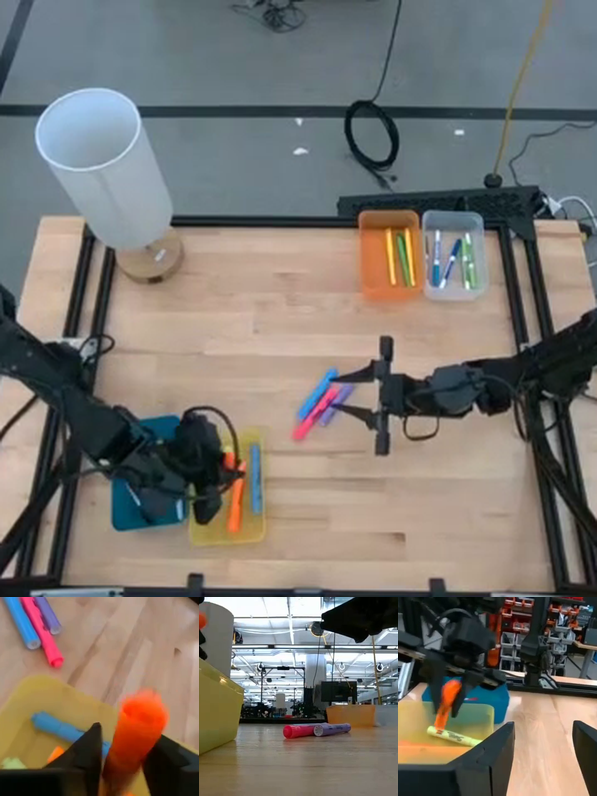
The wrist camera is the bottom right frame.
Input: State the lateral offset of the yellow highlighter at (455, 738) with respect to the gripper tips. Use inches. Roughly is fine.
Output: 6 in left
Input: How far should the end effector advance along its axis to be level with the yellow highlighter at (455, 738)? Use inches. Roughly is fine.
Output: Approx. 7 in
